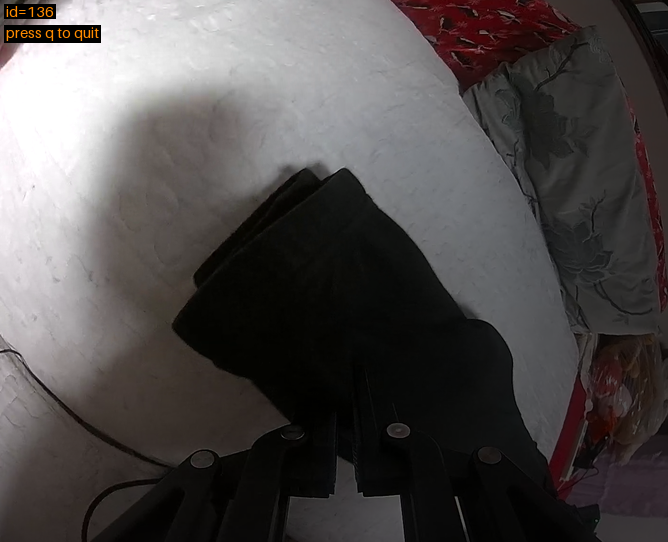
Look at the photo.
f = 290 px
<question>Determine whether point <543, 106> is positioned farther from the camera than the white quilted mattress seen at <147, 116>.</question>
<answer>Yep</answer>
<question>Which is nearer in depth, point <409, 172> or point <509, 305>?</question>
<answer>point <409, 172></answer>
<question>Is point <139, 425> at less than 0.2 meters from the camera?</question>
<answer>Yep</answer>
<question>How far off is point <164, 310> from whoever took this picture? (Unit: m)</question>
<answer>0.133</answer>
